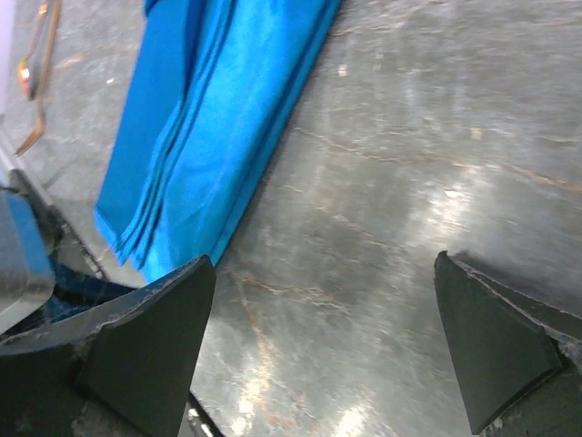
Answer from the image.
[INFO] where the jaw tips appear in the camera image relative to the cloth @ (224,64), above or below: below
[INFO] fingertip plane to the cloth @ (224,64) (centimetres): 13.1
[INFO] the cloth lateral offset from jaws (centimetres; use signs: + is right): -5.8
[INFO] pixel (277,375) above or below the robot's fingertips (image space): below
